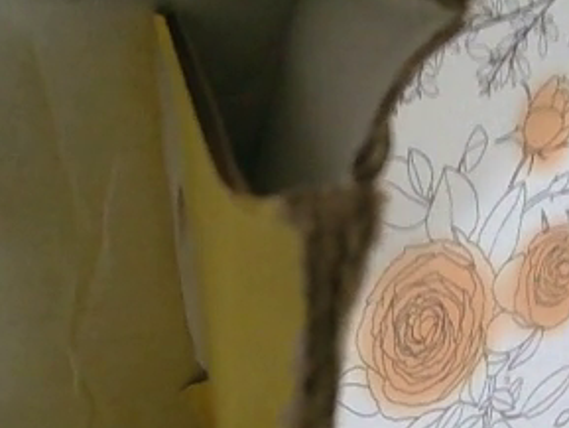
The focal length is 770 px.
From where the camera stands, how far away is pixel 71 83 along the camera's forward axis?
9.5 cm

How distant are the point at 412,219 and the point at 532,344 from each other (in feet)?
0.18

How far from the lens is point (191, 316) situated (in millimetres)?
108

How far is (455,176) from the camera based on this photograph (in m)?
0.17

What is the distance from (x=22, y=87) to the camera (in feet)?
0.30

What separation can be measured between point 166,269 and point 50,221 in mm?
17

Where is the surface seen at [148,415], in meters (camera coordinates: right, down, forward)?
(-0.020, 0.029, 0.109)

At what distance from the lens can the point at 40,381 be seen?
0.332 ft

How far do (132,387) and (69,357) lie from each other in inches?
0.41

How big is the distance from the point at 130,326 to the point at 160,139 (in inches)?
1.02

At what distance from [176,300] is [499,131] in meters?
0.10

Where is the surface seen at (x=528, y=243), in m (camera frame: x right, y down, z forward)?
(0.058, 0.007, 0.186)

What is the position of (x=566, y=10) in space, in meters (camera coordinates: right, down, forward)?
(0.064, -0.047, 0.179)

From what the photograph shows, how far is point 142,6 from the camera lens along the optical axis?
0.10 metres

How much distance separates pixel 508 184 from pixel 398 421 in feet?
0.19

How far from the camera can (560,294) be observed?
0.20m

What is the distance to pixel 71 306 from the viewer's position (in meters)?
0.10

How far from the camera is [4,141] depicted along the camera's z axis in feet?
0.30
